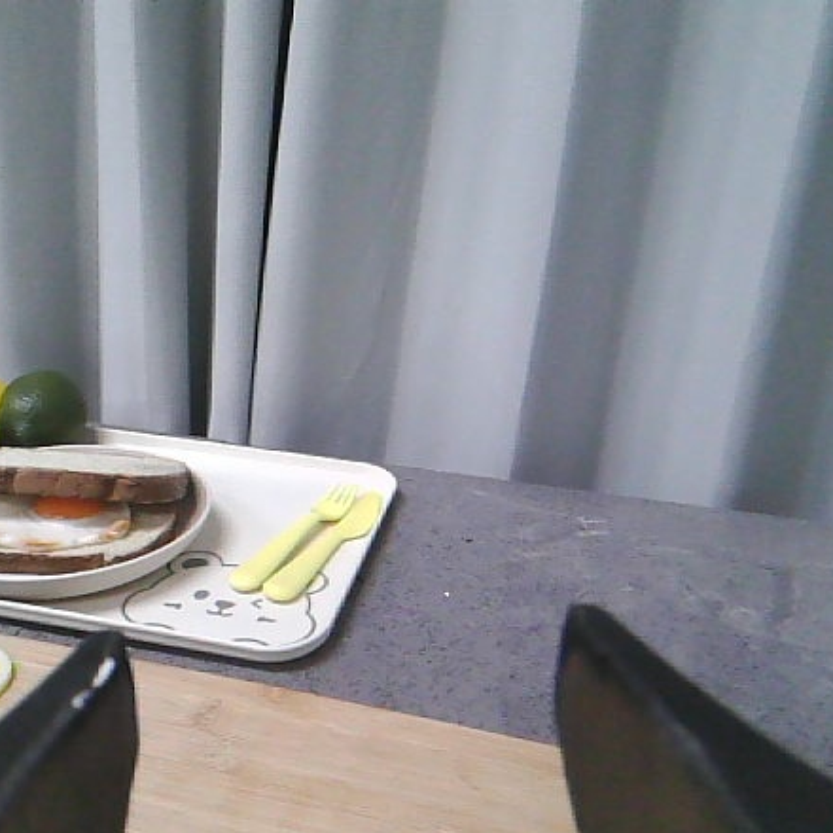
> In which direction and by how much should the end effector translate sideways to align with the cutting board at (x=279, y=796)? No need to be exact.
Left: 3 centimeters.
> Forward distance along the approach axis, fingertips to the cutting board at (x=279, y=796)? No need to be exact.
21 centimeters.
